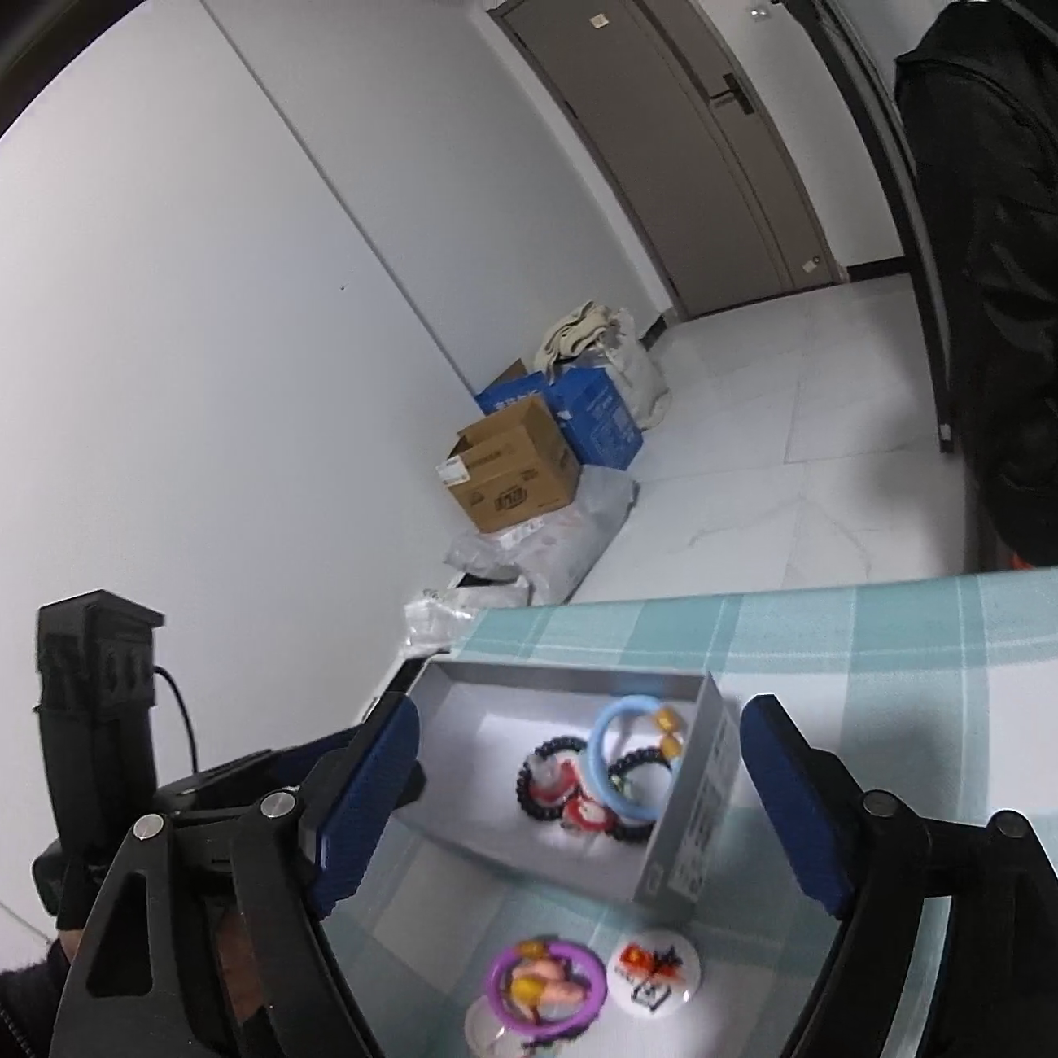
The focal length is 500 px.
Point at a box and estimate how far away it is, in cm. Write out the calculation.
Location: (512, 468)
Opposite edges: (457, 499), (564, 439)
Apparent size = sqrt((564 - 457)**2 + (499 - 439)**2) = 123 px
Real size ~ 29.2 cm
Depth = focal length * real size / apparent size = 500 * 29.2 / 123 = 118.7 cm
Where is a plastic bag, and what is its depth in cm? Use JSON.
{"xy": [553, 548], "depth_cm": 107.6}
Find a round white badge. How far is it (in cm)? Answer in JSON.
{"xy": [652, 971], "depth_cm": 15.4}
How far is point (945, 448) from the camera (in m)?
0.798
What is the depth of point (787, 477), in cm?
104.1
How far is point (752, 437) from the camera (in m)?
1.227
